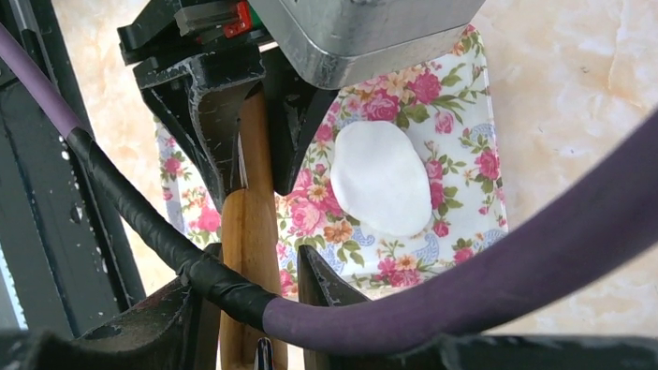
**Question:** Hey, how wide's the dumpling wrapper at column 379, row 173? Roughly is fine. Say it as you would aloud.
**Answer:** eight centimetres

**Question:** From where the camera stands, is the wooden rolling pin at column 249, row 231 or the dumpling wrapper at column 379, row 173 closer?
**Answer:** the wooden rolling pin

